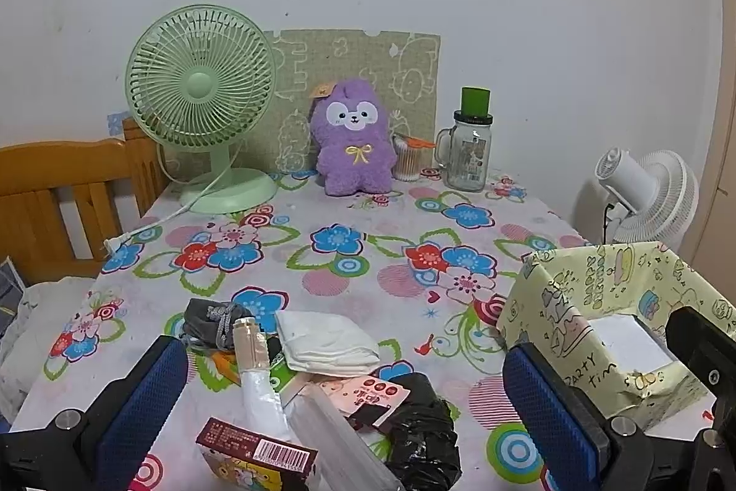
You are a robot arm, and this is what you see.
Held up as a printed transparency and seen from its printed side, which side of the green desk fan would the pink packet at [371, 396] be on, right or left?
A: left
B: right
B

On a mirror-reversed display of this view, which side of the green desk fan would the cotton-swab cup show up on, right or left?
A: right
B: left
B

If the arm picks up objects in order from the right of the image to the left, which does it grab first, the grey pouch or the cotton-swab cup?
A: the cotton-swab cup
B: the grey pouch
A

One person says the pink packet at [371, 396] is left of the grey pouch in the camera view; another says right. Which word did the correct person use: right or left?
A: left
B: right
B

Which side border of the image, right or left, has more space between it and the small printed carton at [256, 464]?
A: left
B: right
B

